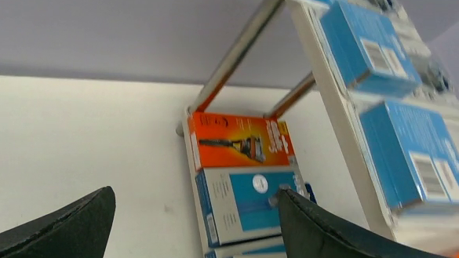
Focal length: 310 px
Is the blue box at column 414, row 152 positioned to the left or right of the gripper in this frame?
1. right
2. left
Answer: 1
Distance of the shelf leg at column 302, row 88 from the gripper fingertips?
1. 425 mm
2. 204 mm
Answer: 1
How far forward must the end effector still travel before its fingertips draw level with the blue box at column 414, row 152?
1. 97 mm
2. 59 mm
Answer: 2
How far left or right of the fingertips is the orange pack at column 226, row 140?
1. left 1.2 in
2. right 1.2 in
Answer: 2
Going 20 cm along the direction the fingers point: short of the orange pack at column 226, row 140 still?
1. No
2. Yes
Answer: 2
